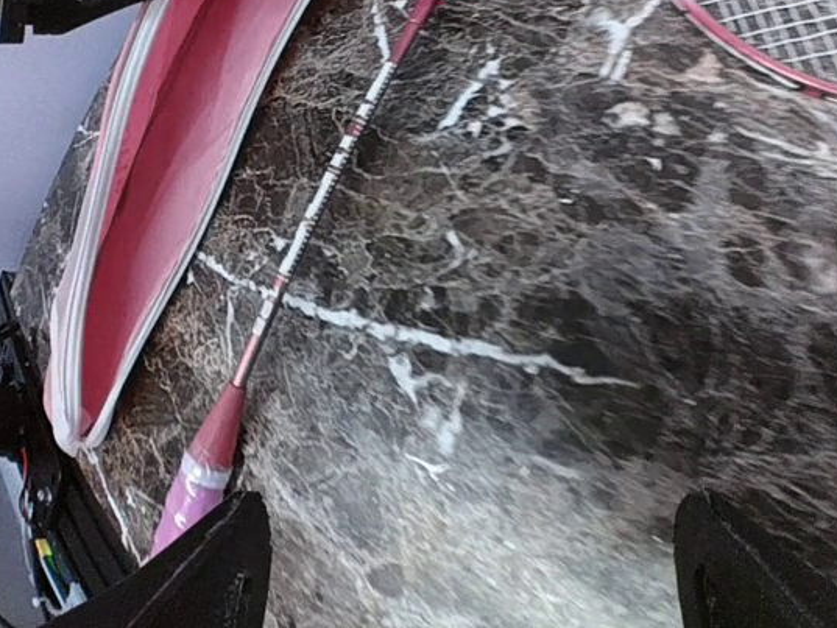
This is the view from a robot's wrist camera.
Input: How far left or right of the fingertips is the cover near (189, 114)?
(a) 0.17 meters left
(b) 0.17 meters right
Output: (a) 0.17 meters left
Input: What's the forward offset of the cover near (189, 114) from the fingertips along the tool axis?
(a) 0.10 meters
(b) 0.23 meters
(c) 0.06 meters
(d) 0.15 meters
Output: (b) 0.23 meters
